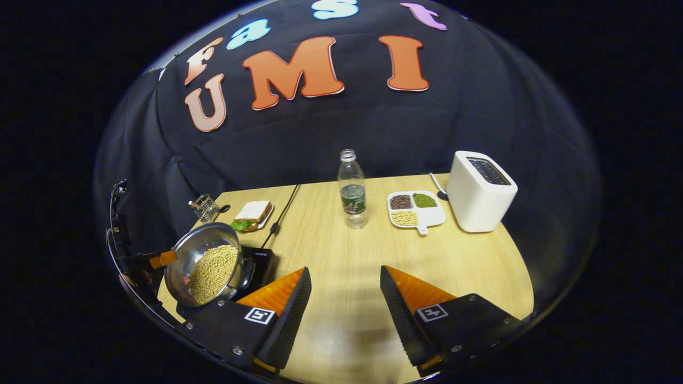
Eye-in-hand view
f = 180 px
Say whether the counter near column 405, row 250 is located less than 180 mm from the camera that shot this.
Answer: no
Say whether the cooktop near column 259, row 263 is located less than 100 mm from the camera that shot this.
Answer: no
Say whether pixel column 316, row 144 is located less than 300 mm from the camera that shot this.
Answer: no
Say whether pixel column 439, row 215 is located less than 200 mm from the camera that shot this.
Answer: no
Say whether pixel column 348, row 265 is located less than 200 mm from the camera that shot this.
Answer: no
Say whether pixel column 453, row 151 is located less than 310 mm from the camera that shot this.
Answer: no
